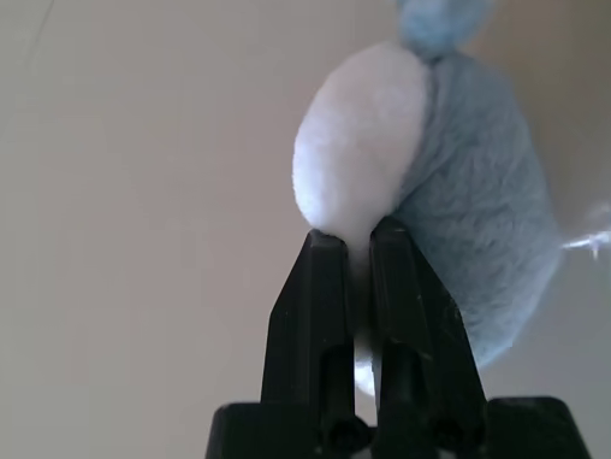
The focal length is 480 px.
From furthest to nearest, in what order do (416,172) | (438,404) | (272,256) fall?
(272,256), (416,172), (438,404)

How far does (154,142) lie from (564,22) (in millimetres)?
191

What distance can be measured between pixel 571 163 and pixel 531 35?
0.05 metres

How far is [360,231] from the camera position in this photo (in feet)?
0.39

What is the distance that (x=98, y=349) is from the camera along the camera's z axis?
23.6 cm

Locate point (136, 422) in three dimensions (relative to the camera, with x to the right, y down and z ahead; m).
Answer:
(-0.075, 0.085, 0.214)

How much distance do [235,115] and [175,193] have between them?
0.05 meters

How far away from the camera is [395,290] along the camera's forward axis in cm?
9.4

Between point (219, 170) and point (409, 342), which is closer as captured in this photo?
point (409, 342)

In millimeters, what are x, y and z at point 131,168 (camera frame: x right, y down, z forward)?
(-91, -32, 251)

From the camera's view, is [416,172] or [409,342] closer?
[409,342]

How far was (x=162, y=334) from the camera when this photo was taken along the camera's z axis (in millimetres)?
217

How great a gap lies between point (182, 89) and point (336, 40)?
3.48 inches

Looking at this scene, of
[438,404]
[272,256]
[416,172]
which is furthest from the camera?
[272,256]

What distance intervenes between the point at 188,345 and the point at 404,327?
0.14 meters

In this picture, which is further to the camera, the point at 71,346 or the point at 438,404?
the point at 71,346

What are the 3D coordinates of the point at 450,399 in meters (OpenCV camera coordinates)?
(0.022, 0.025, 0.071)

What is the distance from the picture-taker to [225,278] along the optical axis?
0.672ft

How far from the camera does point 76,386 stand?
23.9cm

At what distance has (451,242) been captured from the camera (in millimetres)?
120

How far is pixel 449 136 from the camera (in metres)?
0.12

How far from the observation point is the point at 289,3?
0.22 meters

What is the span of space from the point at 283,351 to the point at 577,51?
138mm
